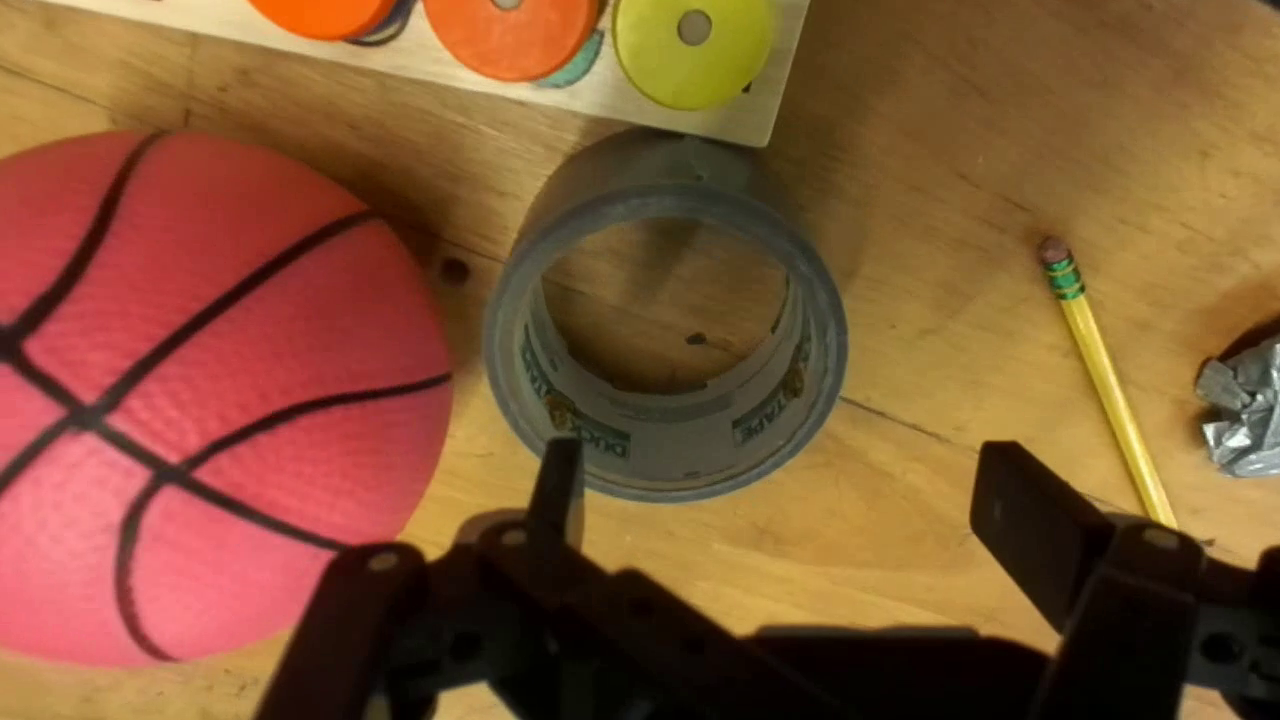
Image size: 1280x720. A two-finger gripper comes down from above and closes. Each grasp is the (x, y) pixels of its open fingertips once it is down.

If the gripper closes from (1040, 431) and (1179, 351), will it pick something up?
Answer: Yes

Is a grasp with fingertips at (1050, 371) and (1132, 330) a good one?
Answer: Yes

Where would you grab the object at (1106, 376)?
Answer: [[1062, 412], [1155, 371]]

